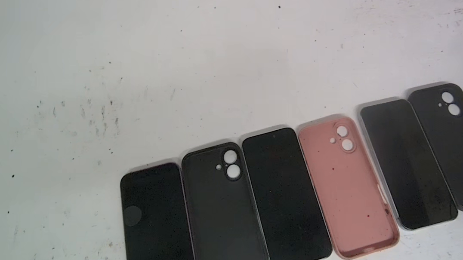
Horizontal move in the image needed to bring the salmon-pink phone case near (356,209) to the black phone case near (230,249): left.
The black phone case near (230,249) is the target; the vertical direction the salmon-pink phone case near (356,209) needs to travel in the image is down.
